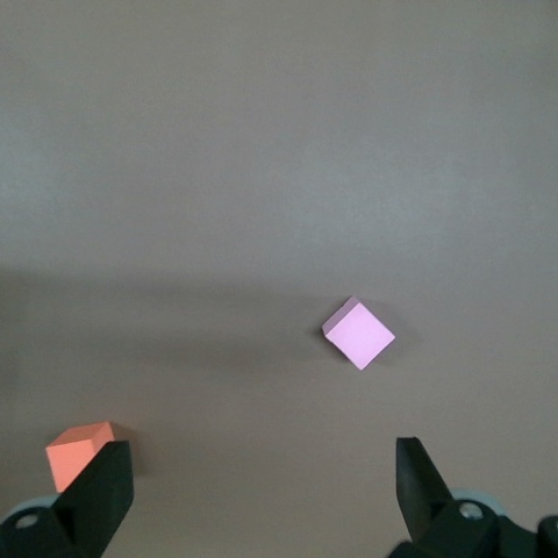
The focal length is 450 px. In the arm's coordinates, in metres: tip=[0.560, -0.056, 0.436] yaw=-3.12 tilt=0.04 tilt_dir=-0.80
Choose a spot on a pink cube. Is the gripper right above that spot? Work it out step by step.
Pink cube: at (359, 336)
Going straight down, the gripper lands at: (292, 297)
Offset right in the image: about 0.082 m
Offset up in the image: about -0.041 m
Image right, in the arm's axes = (cos(yaw), sin(yaw)) = (cos(-3.12), sin(-3.12)) = (-1.000, -0.022)
Image up, in the arm's axes = (-sin(yaw), cos(yaw)) = (0.022, -1.000)
Move = offset right * image right + offset up * image up = 0.082 * (-1.000, -0.022) + (-0.041) * (0.022, -1.000) = (-0.083, 0.039) m
Goal = tip + move = (0.560, -0.056) + (-0.083, 0.039) = (0.477, -0.017) m
Length of the move = sqrt((-0.083)^2 + 0.039^2) = 0.092 m
Lined up (within 0.02 m)? 0.092 >= 0.02, so no
